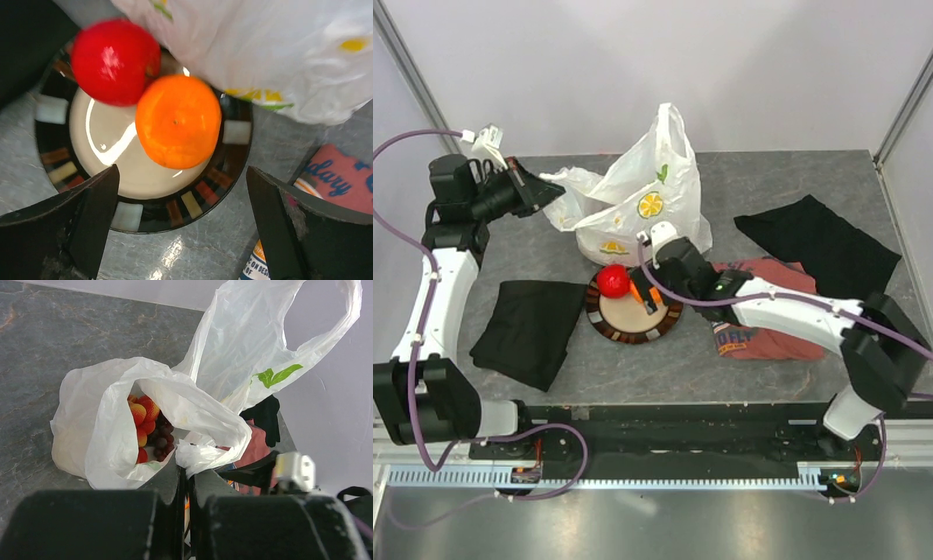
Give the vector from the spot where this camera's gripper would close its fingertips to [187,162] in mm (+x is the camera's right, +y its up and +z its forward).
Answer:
(4, 2, 45)

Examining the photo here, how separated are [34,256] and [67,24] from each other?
25.3cm

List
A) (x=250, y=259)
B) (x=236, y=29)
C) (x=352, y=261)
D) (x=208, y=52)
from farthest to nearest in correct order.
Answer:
(x=250, y=259)
(x=208, y=52)
(x=236, y=29)
(x=352, y=261)

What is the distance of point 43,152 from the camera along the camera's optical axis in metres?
0.229

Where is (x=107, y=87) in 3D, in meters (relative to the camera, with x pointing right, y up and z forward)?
(-0.064, 0.043, 0.185)

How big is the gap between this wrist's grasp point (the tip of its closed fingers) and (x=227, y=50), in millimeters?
92

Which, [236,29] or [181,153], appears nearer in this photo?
[236,29]

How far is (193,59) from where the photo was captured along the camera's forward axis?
191 millimetres

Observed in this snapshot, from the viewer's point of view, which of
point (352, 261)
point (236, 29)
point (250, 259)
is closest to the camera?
point (352, 261)

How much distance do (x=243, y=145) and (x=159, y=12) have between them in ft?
0.465

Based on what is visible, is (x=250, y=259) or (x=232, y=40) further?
(x=250, y=259)

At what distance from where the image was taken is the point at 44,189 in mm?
253

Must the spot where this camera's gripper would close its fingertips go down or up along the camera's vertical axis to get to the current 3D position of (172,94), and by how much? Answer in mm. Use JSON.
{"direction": "up", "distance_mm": 59}

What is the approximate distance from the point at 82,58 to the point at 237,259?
0.830ft

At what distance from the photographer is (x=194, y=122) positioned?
19.0 cm

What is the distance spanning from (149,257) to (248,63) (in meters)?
0.222

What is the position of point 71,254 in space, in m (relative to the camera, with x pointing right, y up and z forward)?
(-0.044, -0.044, 0.087)

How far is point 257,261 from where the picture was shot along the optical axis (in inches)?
9.06

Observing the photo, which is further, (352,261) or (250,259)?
(250,259)

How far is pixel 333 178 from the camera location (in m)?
0.228

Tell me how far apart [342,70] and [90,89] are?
18.6 centimetres

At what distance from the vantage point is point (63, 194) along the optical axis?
3.86 inches

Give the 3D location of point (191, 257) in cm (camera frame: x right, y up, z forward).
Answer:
(0.7, -12.9, 25.1)

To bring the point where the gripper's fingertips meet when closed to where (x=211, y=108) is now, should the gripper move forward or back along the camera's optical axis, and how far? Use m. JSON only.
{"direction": "forward", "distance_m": 0.043}

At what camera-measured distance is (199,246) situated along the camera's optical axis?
25.1cm

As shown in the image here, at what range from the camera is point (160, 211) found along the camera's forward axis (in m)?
0.232
